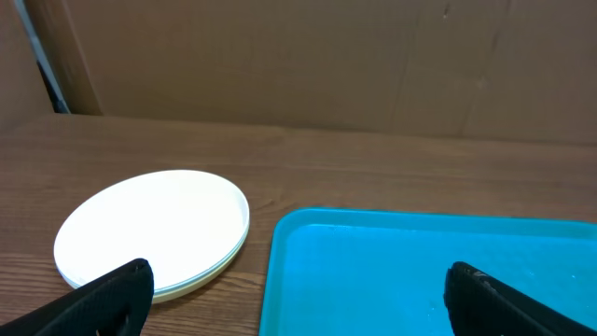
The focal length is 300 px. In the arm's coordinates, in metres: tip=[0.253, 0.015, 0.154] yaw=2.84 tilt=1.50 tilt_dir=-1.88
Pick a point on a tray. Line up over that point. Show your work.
Tray: pixel (392, 271)
Where the gripper would land: below the image
Offset right in the image: about 0.104 m
Offset up in the image: about 0.148 m
Image right, in the arm's axes = (cos(yaw), sin(yaw)) = (cos(2.84), sin(2.84)) = (-0.955, 0.297)
Image up, in the arm's axes = (-sin(yaw), cos(yaw)) = (-0.297, -0.955)
Move = offset right * image right + offset up * image up = 0.104 * (-0.955, 0.297) + 0.148 * (-0.297, -0.955) = (-0.143, -0.110) m
Goal = tip + move = (0.253, 0.015) + (-0.143, -0.110) = (0.110, -0.095) m
Length of the move = sqrt((-0.143)^2 + (-0.110)^2) = 0.180 m
Lined up to begin with (within 0.02 m)? 0.180 >= 0.02, so no
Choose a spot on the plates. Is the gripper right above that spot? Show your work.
Plates: pixel (154, 229)
Where the gripper would land: below the image
Offset right in the image: about -0.152 m
Offset up in the image: about 0.190 m
Image right, in the arm's axes = (cos(yaw), sin(yaw)) = (cos(2.84), sin(2.84)) = (-0.955, 0.297)
Image up, in the arm's axes = (-sin(yaw), cos(yaw)) = (-0.297, -0.955)
Move = offset right * image right + offset up * image up = -0.152 * (-0.955, 0.297) + 0.190 * (-0.297, -0.955) = (0.089, -0.227) m
Goal = tip + move = (0.253, 0.015) + (0.089, -0.227) = (0.342, -0.212) m
Length of the move = sqrt(0.089^2 + (-0.227)^2) = 0.244 m
Lined up (within 0.02 m)? 0.244 >= 0.02, so no
